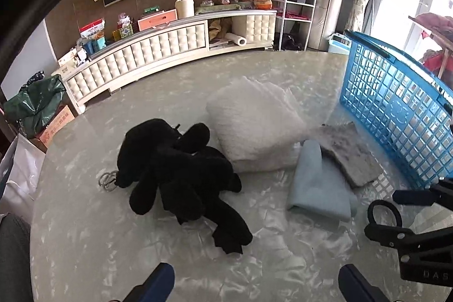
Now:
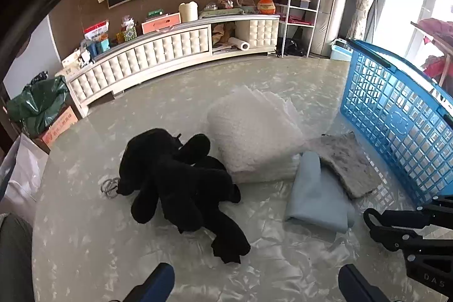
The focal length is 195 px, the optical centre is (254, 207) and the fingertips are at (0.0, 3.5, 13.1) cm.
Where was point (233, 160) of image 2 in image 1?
[234, 148]
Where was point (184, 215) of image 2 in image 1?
[184, 204]
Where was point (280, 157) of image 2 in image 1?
[281, 145]
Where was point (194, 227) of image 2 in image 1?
[194, 215]
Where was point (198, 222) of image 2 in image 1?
[199, 211]
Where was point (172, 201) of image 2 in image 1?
[172, 191]
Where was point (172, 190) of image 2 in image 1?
[172, 180]
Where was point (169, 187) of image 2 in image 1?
[169, 176]
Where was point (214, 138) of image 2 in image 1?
[214, 128]
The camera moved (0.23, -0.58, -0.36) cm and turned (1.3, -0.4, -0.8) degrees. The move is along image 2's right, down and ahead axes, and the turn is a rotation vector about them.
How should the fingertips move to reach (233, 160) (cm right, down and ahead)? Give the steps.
Same point in image 1: (234, 148)
Lens distortion: small
Corrected for the turn = (234, 148) rotated by (-1.3, 0.4, 0.8) degrees = (236, 153)
Shift in y = 153 - 160 = -7 px, too small to triangulate
Estimated depth: about 17.8 cm
Right of the camera: about -1.9 cm
Down from the camera: about -4.5 cm
Offset = (right, down, depth) - fingertips = (-1.9, -4.5, 17.8) - (0.0, 3.5, 13.1) = (-1.9, -8.0, 4.7) cm
Between the fingers? no
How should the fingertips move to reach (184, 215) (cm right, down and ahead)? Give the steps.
Same point in image 1: (184, 204)
Lens distortion: small
Corrected for the turn = (184, 204) rotated by (-1.3, 0.4, 0.8) degrees = (186, 207)
Shift in y = 207 - 215 = -8 px, too small to triangulate
Estimated depth: about 14.4 cm
Right of the camera: about -5.4 cm
Down from the camera: about 0.6 cm
Offset = (right, down, depth) - fingertips = (-5.4, 0.6, 14.4) - (0.0, 3.5, 13.1) = (-5.4, -2.9, 1.3) cm
Between the fingers? no
